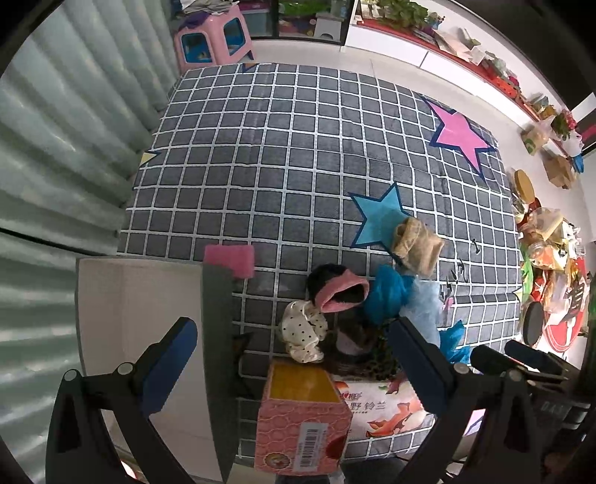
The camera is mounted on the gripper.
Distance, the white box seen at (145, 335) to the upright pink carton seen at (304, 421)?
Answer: 26.9 cm
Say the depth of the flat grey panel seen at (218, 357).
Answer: 21.5 cm
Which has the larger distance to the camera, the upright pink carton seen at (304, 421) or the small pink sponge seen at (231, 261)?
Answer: The small pink sponge
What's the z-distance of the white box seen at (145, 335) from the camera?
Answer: 28.0 cm
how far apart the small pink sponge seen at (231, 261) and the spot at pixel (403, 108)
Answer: 43.8 cm
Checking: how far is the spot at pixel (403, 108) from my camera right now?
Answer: 35.7 cm
